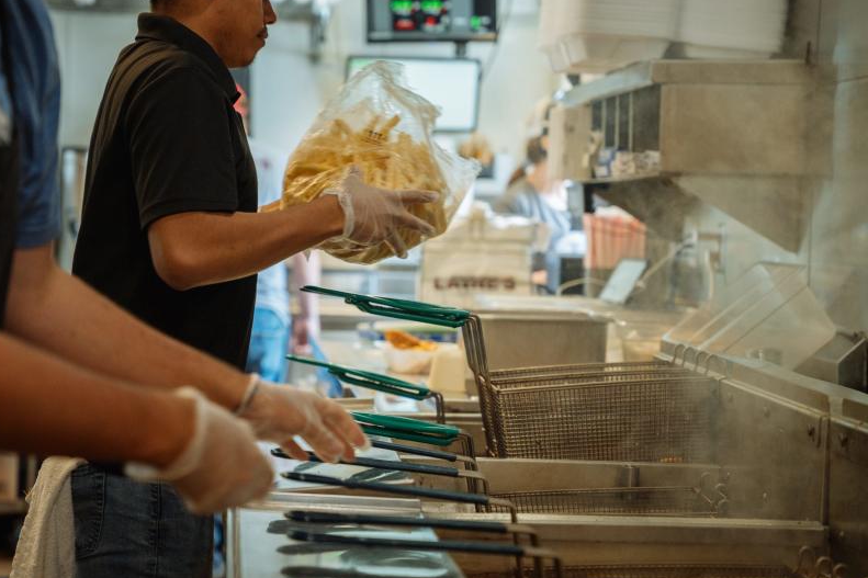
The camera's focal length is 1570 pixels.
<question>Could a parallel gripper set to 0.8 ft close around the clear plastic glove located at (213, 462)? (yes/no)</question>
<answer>yes</answer>
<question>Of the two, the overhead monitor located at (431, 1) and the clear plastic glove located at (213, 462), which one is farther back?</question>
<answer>the overhead monitor</answer>
